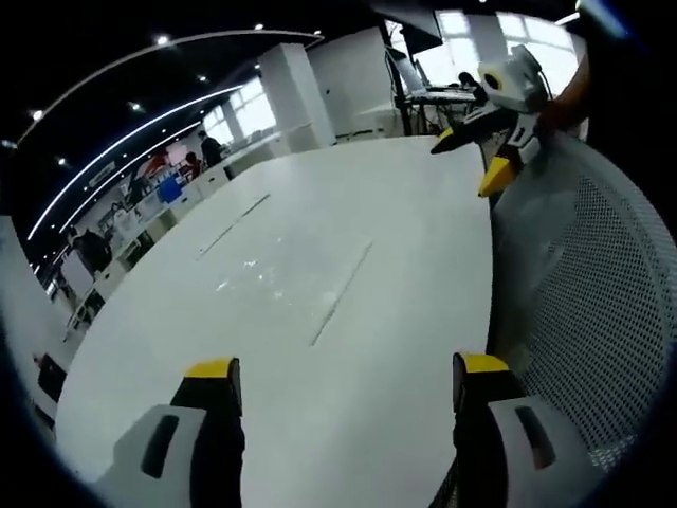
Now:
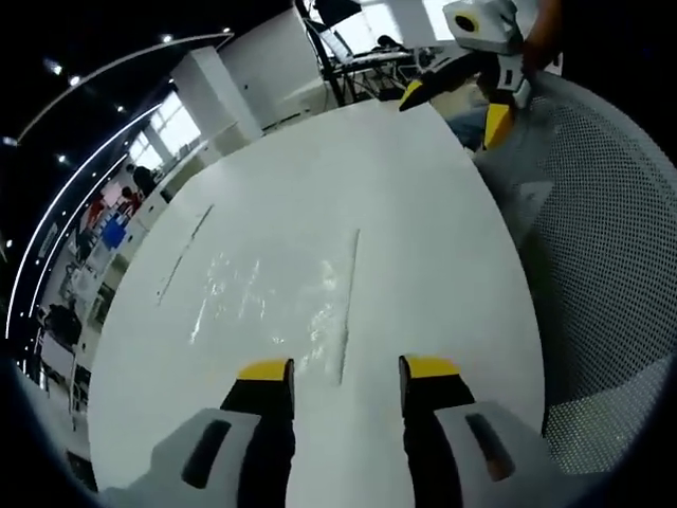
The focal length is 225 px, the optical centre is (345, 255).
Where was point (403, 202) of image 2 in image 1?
[415, 233]
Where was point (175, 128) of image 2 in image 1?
[252, 112]
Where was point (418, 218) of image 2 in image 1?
[420, 248]
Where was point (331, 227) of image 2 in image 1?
[353, 238]
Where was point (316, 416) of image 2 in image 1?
[283, 368]
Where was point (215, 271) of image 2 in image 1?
[253, 247]
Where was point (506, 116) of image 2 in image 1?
[505, 169]
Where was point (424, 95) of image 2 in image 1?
[455, 143]
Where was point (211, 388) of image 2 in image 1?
[215, 330]
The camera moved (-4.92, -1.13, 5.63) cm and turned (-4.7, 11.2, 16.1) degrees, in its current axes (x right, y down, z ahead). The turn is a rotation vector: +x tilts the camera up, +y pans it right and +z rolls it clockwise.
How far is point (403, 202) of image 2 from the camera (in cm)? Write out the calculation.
Same point in image 1: (415, 233)
Lens distortion: small
Corrected for the turn = (415, 233) rotated by (4.7, -11.2, -16.1) degrees = (359, 203)
Disparity in x = 359 - 403 = -44 px
Pixels from centre = 359 - 345 = 14 px
Depth = (focal length * move right - pixels from centre * move ahead) / disparity = (225 * (-4.92) - 14 * 5.63) / (-44) = (-1107 - 78.82) / (-44) = -1185.82 / (-44) = 27.0 cm
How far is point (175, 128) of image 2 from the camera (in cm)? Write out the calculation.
Same point in image 1: (252, 112)
Lens distortion: too large to triangulate
Estimated depth: about 319.5 cm
